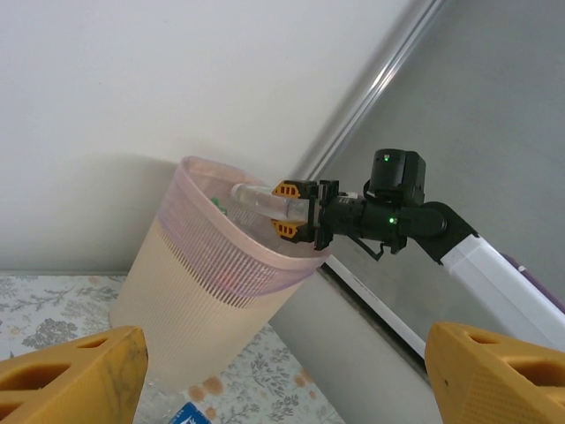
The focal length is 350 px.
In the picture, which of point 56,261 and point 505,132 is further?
point 505,132

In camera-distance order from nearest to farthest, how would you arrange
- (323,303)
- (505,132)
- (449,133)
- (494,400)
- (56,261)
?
(494,400) → (56,261) → (505,132) → (449,133) → (323,303)

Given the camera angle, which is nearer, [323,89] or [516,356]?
[516,356]

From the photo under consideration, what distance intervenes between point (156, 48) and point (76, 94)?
136mm

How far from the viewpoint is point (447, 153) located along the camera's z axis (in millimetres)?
777

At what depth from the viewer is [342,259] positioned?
0.889 metres

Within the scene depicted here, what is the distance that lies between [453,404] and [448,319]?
0.745 metres

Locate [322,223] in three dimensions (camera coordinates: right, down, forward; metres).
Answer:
(0.063, 0.017, 0.502)

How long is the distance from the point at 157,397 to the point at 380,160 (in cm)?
47.3

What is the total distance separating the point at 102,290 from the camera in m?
0.634

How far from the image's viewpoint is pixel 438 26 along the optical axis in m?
0.817

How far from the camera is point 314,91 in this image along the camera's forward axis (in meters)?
0.805

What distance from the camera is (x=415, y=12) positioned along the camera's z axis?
830mm

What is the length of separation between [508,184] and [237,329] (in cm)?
60.4

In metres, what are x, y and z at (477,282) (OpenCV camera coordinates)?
(0.223, 0.079, 0.388)

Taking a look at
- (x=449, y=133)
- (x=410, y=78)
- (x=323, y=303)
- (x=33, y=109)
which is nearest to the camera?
(x=33, y=109)

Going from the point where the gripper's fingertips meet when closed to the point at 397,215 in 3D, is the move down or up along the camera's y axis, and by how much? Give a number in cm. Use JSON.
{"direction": "up", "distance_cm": 3.0}

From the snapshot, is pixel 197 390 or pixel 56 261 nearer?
pixel 197 390

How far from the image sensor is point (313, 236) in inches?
20.17

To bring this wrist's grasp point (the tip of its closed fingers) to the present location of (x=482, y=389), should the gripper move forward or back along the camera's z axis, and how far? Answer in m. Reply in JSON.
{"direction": "back", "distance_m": 0.025}

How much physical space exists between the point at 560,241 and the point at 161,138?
29.84 inches

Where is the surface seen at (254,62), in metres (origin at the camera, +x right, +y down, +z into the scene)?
(-0.045, -0.282, 0.653)

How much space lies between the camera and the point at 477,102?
2.468 feet

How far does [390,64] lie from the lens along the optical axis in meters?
0.848

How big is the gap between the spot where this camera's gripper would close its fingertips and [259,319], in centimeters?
47.3

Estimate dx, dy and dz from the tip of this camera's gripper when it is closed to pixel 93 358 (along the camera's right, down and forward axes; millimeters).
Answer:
(-41, -4, -21)

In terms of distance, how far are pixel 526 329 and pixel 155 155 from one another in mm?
600
